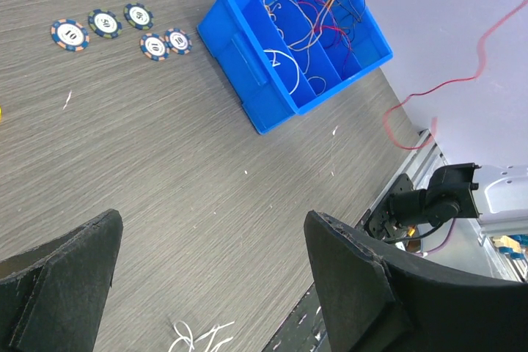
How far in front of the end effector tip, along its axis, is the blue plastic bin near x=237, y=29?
Close to 334 millimeters.
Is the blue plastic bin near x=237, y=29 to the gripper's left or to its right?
The answer is right.
